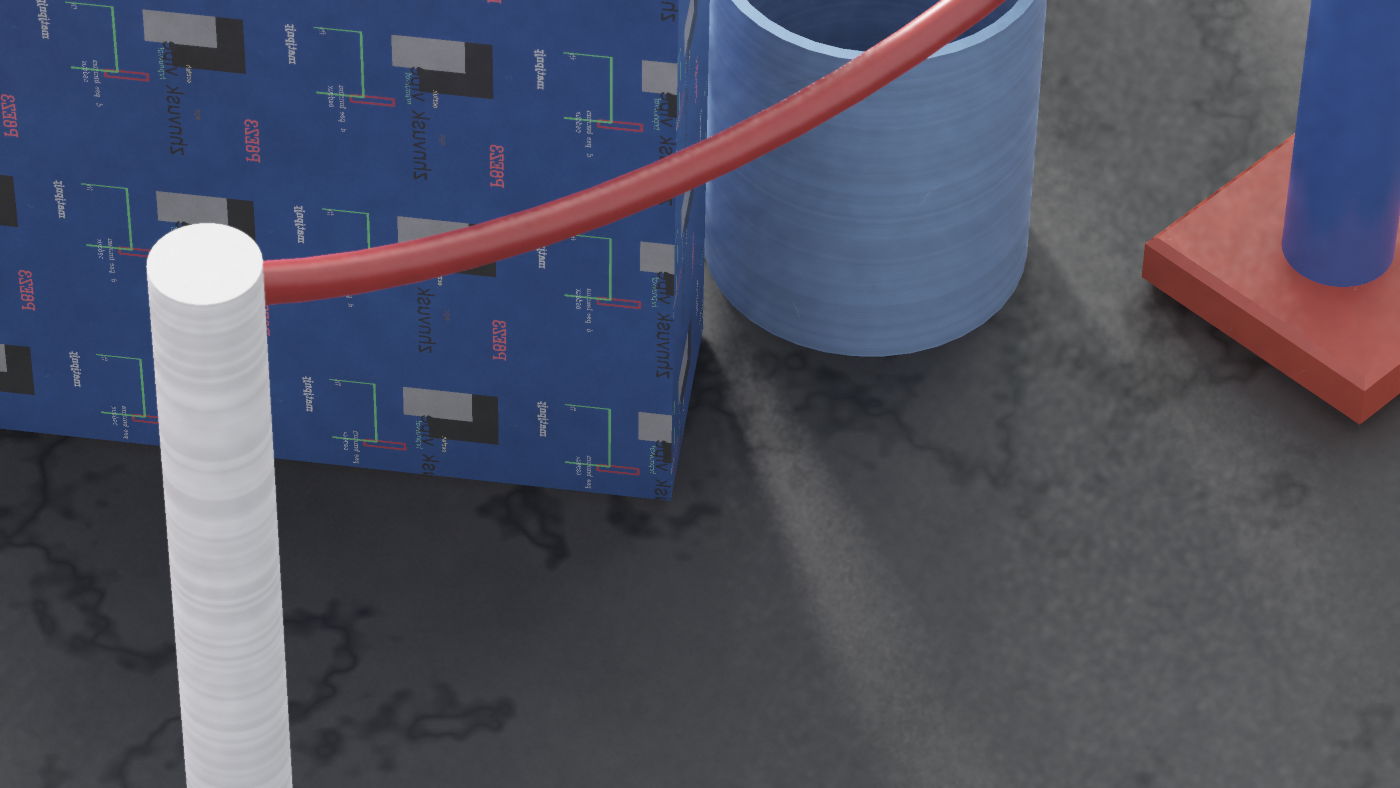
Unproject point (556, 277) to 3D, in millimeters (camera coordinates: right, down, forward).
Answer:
(-31, -25, 1246)

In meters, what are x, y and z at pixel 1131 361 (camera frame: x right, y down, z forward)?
(0.100, -0.008, 1.326)

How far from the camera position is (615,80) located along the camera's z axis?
3.943ft

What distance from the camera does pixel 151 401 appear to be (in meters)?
1.292

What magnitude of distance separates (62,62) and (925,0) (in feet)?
0.741

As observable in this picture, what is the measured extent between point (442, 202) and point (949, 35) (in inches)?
5.70

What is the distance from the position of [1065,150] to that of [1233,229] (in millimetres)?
58

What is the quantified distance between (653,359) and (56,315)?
0.134 meters

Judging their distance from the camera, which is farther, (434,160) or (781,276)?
(781,276)

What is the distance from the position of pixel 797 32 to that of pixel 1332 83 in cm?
13.7

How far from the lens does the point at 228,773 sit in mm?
1083

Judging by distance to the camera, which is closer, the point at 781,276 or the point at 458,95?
the point at 458,95

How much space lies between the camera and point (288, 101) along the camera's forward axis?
1219 millimetres

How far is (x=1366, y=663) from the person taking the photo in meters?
1.263

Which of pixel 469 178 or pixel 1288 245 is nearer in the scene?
pixel 469 178

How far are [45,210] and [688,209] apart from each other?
14.1 centimetres

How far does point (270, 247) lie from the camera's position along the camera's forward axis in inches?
49.26

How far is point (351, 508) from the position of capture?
1290 mm

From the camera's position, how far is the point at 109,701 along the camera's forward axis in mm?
1250

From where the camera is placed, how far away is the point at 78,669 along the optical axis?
125.6 cm

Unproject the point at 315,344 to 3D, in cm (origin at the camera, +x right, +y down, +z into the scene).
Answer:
(-8.5, -1.1, 127.1)
